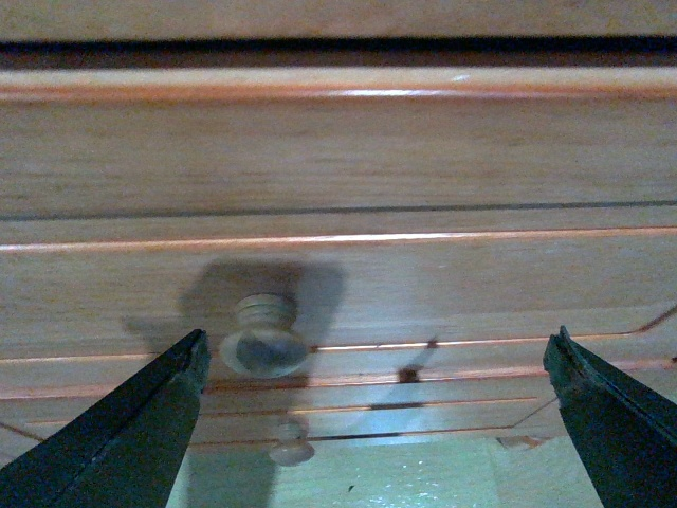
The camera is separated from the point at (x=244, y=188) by 77 millimeters.
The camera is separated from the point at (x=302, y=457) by 248 millimeters.
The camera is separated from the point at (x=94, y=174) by 71 millimeters.
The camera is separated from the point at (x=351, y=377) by 179 millimeters.
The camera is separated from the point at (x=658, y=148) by 74 millimeters.
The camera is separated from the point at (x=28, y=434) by 206 millimeters.
